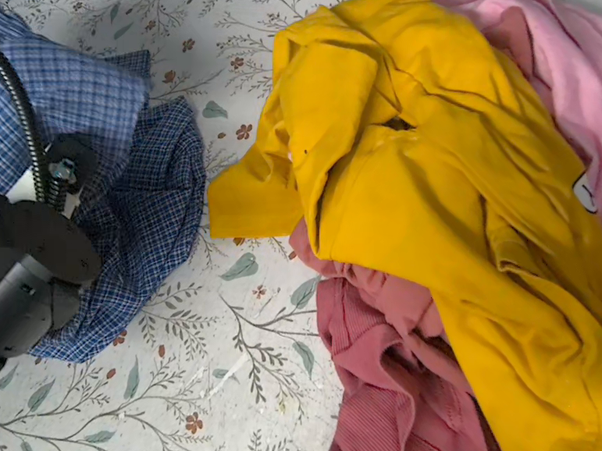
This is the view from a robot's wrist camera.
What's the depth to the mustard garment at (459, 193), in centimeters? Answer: 28.1 cm
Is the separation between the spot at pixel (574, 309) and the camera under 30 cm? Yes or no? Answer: yes
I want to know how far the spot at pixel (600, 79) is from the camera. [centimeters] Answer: 31.5 cm
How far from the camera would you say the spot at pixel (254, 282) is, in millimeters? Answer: 421 mm
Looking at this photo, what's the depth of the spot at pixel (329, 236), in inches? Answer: 13.3 in
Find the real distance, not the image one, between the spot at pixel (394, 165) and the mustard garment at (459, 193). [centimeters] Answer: 4.3 cm
